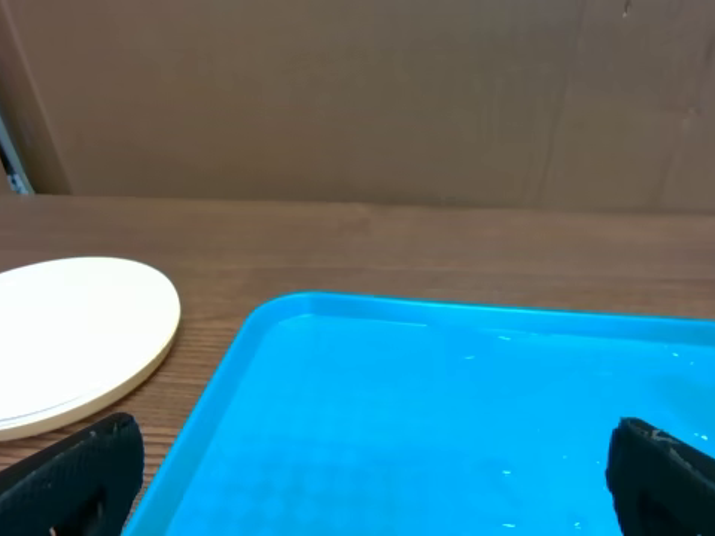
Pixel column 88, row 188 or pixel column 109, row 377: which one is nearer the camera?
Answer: Pixel column 109, row 377, I think.
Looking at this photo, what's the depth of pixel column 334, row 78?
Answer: That's 546 mm.
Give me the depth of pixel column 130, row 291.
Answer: 418 mm or so.
